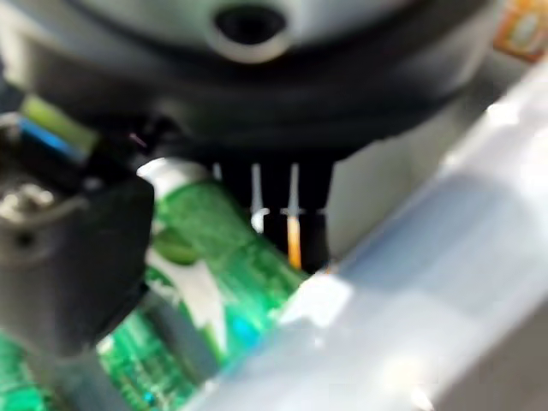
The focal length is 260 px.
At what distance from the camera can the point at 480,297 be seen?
0.074 meters

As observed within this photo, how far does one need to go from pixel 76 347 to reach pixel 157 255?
28 mm

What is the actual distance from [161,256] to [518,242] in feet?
0.342

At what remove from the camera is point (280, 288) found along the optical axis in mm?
79

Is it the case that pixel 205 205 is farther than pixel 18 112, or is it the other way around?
pixel 18 112

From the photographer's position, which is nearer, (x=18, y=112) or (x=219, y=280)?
(x=219, y=280)

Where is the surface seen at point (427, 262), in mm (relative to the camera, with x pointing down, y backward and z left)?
(15, -80, -48)

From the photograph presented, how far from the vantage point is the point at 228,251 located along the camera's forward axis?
0.079 meters

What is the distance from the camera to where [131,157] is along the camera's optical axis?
62 mm

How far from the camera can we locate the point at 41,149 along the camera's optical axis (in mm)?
52

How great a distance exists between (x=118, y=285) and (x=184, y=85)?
0.048 m

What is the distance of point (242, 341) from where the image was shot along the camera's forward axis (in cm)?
7.5

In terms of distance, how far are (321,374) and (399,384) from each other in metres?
0.021

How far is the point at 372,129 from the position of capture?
0.205ft

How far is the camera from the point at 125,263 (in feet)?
0.200

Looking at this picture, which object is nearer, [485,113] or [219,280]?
[219,280]

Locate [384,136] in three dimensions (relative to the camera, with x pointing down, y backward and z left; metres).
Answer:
(-0.020, -0.067, -0.029)

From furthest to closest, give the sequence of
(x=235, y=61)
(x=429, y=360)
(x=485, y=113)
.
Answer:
(x=485, y=113), (x=429, y=360), (x=235, y=61)

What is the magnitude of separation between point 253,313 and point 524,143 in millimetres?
104

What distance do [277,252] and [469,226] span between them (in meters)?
0.061

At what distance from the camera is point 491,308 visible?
0.073 m

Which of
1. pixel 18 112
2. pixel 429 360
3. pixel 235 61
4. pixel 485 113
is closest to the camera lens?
pixel 235 61

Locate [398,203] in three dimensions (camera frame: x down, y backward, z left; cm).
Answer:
(-1.3, -30.2, -14.6)
